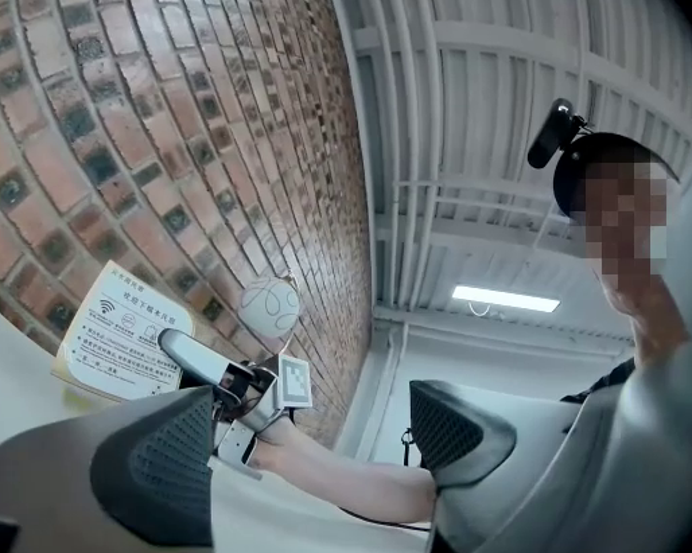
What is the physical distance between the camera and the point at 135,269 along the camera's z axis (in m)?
0.215

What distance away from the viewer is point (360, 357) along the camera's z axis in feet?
8.093

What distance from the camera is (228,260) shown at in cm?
40.5

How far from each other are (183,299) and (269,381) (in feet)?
0.861

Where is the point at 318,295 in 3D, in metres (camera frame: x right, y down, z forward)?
(-0.126, 0.087, 0.924)

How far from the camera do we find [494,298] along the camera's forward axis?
1868mm

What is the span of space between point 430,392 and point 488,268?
2817mm

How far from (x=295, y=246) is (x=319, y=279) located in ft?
0.871

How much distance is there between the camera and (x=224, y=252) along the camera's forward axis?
391mm

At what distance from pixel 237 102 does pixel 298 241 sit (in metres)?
0.451

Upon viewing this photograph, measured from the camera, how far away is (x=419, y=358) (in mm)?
2870

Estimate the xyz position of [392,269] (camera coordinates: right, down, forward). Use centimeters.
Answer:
(51.3, -7.5, 224.4)

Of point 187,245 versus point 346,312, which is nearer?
point 187,245

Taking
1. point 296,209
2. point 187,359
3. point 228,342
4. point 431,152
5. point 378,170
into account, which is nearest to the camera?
point 187,359

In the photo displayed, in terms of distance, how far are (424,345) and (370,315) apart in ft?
3.503

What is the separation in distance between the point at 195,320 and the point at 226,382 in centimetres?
25.2

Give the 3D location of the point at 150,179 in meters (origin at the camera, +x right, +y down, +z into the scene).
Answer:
(-0.302, -0.159, 0.214)

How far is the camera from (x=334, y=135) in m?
0.851

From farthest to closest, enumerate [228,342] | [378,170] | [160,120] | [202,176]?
[378,170]
[228,342]
[202,176]
[160,120]

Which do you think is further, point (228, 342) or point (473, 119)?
point (473, 119)

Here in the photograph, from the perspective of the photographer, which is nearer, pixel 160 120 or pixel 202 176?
pixel 160 120

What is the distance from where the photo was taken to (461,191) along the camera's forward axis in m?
1.794

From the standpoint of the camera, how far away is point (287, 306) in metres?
0.383
